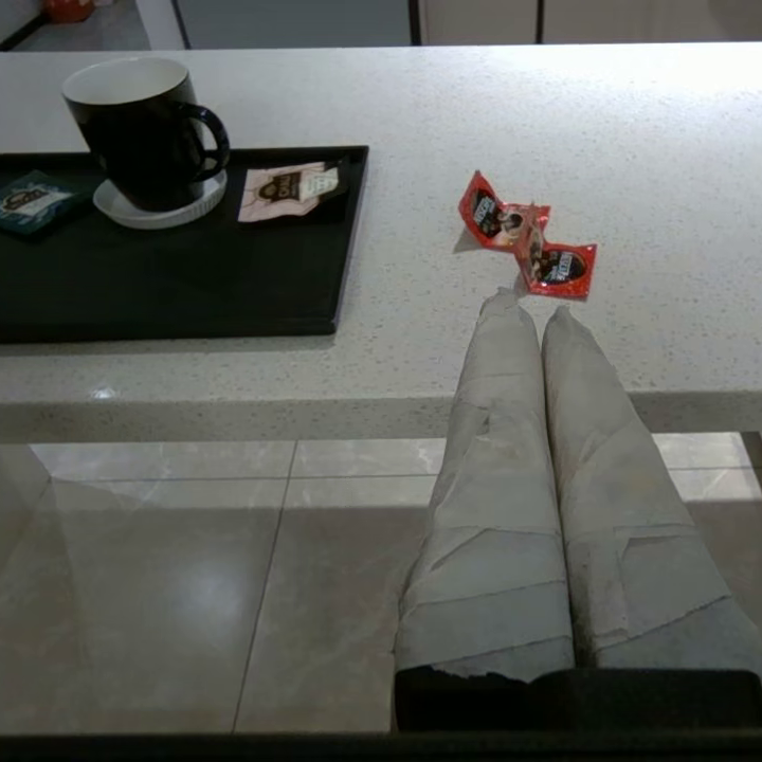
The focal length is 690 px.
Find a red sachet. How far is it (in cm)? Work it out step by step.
Position in the image: (555, 262)
Opposite edges: (515, 256), (592, 269)
Size in the image = √((592 − 515)² + (269 − 256)²) = 78 px
Real size ≈ 5.5 cm
Depth = focal length × real size ÷ size in the image = 690 × 5.5 ÷ 78 = 48.7 cm
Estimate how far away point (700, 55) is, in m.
0.754
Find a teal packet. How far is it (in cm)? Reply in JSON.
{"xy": [33, 199], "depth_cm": 54.3}
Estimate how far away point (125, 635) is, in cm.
124.6
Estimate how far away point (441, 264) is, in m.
0.485
